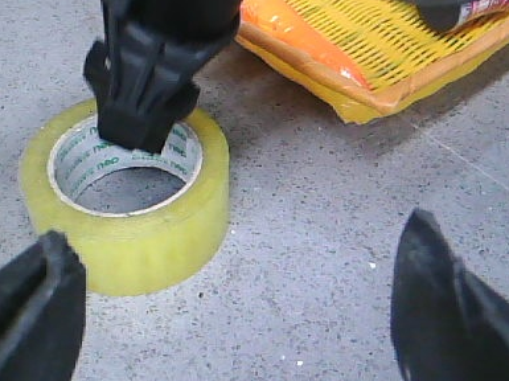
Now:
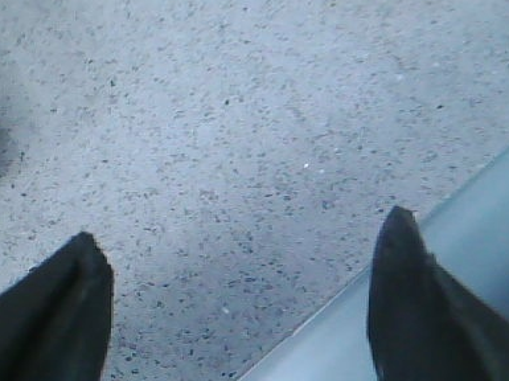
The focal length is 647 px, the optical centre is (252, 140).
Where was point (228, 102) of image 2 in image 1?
[201, 295]
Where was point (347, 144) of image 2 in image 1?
[325, 334]
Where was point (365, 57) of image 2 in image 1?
[337, 248]
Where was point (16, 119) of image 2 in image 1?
out of view
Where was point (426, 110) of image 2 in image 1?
hidden
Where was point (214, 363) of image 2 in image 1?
out of view
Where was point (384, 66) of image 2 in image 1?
[356, 256]
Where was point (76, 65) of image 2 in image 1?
hidden
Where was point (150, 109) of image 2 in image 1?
[122, 305]
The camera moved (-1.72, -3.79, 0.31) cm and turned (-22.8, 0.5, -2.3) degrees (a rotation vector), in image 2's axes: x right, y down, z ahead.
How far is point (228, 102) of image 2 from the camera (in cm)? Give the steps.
In image 1: (201, 295)
Lens distortion: small
Corrected for the turn = (201, 295) rotated by (22.8, -0.5, 2.3) degrees = (195, 32)
Shift in y = 32 - 102 = -70 px
Pixels from centre = 32 - 140 = -108 px
Depth = (focal length * move down - pixels from centre * move ahead) / shift = (647 * (-3.79) - (-108) * 0.31) / (-70) = (-2452.13 - (-33.48)) / (-70) = -2418.65 / (-70) = 34.6 cm
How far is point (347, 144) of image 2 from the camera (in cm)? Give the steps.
In image 1: (325, 334)
Lens distortion: small
Corrected for the turn = (325, 334) rotated by (22.8, -0.5, 2.3) degrees = (314, 73)
Shift in y = 73 - 144 = -71 px
Pixels from centre = 73 - 140 = -67 px
Depth = (focal length * move down - pixels from centre * move ahead) / shift = (647 * (-3.79) - (-67) * 0.31) / (-71) = (-2452.13 - (-20.77)) / (-71) = -2431.36 / (-71) = 34.2 cm
